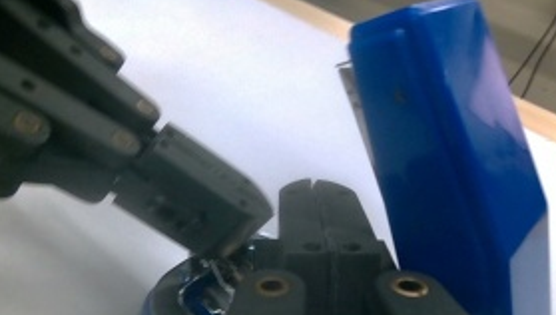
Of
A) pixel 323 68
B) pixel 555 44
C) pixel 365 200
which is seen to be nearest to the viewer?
pixel 365 200

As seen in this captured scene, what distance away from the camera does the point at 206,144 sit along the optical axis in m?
0.226

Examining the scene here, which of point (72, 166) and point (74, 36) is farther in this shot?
point (74, 36)

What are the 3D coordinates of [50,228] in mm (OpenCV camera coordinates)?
(-89, 28, 167)

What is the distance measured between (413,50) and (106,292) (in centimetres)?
13.1

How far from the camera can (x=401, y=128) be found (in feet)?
0.230

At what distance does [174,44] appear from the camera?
1.031ft

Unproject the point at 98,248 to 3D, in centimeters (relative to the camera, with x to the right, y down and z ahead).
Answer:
(-6.9, 3.5, 16.3)

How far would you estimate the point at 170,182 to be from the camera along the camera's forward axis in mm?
112

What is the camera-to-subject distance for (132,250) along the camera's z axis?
0.165 metres

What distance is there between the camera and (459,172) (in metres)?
0.067

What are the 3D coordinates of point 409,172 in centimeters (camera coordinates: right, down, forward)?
(2.1, 0.3, 7.1)

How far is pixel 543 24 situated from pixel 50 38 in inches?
52.72

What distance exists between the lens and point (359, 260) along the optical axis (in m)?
0.070

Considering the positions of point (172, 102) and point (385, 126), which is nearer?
point (385, 126)

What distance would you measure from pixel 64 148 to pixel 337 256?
0.069m

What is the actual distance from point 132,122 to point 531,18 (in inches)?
52.03

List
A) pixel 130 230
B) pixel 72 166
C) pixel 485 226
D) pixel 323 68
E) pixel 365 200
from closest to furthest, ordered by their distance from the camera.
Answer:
pixel 485 226 → pixel 72 166 → pixel 130 230 → pixel 365 200 → pixel 323 68

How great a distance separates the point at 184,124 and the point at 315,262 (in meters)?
0.180

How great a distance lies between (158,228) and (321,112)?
0.169 m

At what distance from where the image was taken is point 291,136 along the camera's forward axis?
0.244 m

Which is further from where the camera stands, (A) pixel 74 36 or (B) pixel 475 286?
(A) pixel 74 36

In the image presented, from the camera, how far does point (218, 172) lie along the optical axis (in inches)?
4.76
